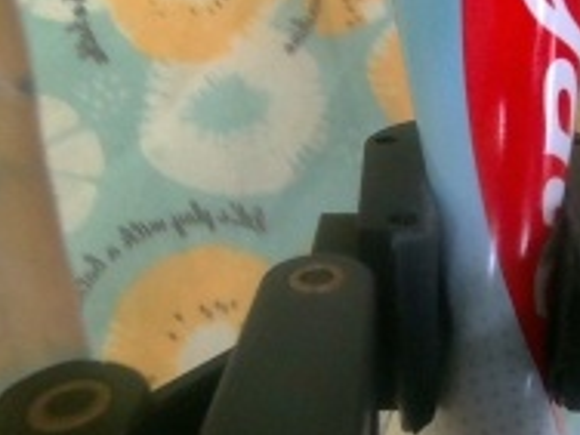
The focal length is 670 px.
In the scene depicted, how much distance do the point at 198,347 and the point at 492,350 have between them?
88mm

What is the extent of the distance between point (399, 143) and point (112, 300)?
0.088m

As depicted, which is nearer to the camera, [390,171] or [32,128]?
[390,171]

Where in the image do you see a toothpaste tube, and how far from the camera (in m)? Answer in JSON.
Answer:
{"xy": [516, 137], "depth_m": 0.085}

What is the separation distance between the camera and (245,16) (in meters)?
0.184

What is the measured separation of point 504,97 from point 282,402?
4.8 centimetres

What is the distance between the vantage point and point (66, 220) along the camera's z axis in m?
0.173

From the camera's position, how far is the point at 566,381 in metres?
0.086

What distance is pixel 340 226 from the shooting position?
97mm

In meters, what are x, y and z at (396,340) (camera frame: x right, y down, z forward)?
(0.014, 0.016, 0.086)

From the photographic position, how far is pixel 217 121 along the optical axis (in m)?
0.176

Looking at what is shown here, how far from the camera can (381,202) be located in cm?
9.1

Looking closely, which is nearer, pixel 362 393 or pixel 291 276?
pixel 362 393

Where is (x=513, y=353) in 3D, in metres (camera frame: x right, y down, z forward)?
(0.030, 0.018, 0.086)

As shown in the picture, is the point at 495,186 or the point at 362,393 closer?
the point at 362,393

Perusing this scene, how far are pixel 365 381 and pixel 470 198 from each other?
34mm

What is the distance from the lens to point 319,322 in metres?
0.073

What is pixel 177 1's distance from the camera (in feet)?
0.614
